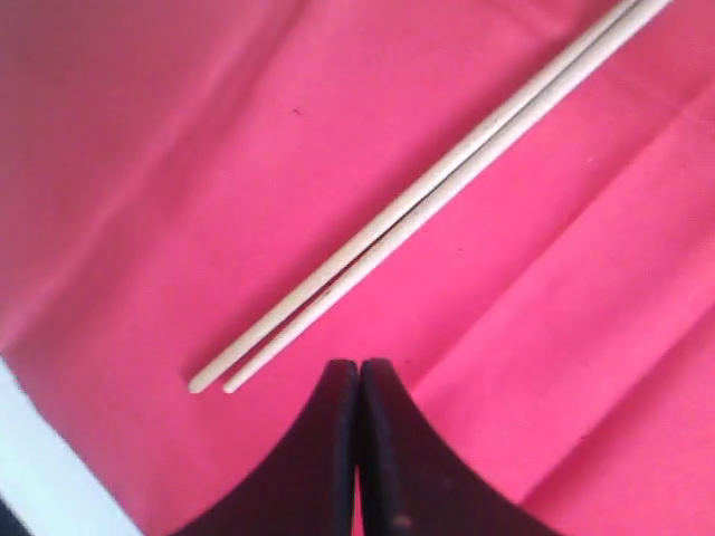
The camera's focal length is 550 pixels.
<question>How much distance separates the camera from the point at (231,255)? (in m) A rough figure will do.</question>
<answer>0.24 meters</answer>
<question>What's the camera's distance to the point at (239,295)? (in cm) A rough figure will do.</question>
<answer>24 centimeters</answer>
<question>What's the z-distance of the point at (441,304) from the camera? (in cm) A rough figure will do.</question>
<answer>21 centimeters</answer>
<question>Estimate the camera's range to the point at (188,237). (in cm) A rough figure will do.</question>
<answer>24 centimeters</answer>
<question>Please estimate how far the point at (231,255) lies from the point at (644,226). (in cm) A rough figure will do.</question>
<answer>16 centimeters</answer>
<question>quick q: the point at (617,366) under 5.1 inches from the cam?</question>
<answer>No</answer>
